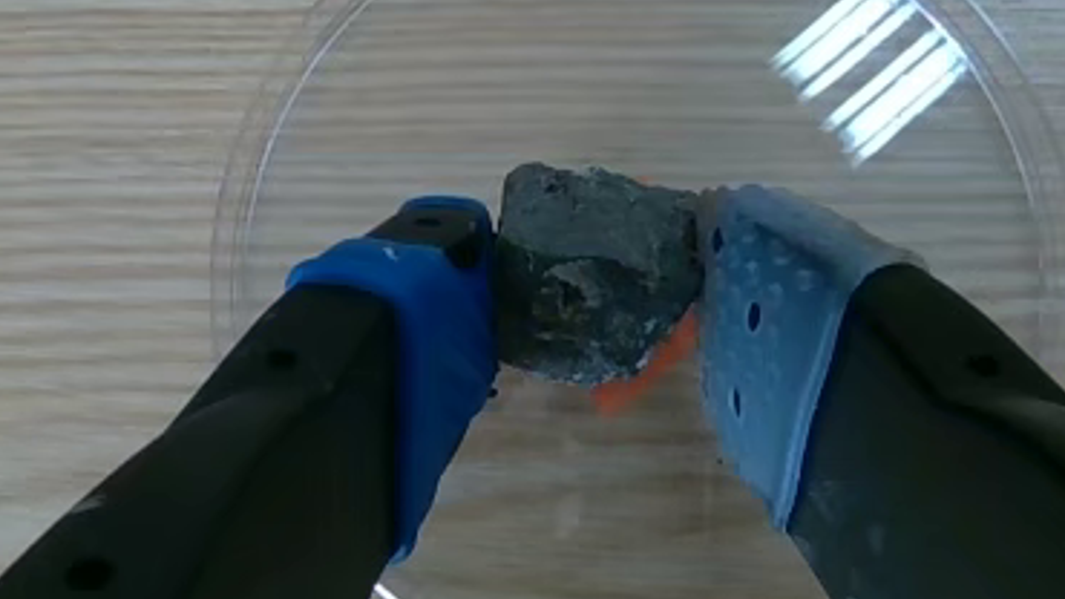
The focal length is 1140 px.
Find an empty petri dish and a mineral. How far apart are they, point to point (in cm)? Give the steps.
Empty petri dish: pixel (516, 21), depth ≈ 13.8 cm
Mineral: pixel (588, 266), depth ≈ 13.6 cm
Difference across the image ≈ 3.1 cm
Depth difference = 13.8 - 13.6 = 0.2 cm
Distance = √(difference across the image² + depth difference²) = √(3.1² + 0.2²) = 3.1 cm
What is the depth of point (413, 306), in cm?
11.7
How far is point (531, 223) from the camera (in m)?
0.138
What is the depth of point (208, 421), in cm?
9.2
